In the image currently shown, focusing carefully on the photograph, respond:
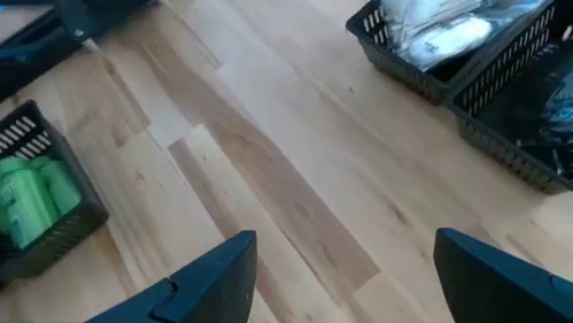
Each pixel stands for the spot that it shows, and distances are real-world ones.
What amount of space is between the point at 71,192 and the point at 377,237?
28.5cm

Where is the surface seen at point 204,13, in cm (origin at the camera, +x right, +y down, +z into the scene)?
(-9.8, -18.0, 47.0)

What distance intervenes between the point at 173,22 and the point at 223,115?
16.7 cm

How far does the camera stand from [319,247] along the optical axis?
0.305m

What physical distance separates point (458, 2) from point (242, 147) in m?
0.237

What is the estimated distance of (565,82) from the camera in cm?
25.8

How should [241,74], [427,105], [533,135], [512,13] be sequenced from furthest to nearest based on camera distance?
[241,74] > [427,105] > [512,13] > [533,135]

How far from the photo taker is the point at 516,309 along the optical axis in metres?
0.065

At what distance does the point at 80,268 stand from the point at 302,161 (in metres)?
0.231

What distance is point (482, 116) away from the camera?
1.006ft

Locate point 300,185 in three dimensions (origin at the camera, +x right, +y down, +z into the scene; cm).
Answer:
(1.3, 2.2, 33.5)

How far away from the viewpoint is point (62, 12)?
487 millimetres

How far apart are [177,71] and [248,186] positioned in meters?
0.178

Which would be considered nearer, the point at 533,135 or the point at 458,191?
the point at 533,135

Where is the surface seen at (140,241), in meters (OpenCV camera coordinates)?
(-0.135, 0.075, 0.354)

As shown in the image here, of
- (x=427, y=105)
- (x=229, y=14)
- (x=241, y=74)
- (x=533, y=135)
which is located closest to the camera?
(x=533, y=135)

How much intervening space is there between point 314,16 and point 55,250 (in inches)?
13.68

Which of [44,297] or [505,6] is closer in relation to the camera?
[505,6]

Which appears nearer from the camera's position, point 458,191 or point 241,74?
point 458,191

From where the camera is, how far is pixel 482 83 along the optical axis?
11.27 inches

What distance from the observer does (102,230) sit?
371 millimetres

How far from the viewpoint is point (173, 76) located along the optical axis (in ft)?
1.435

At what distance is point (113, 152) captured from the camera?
1.352ft
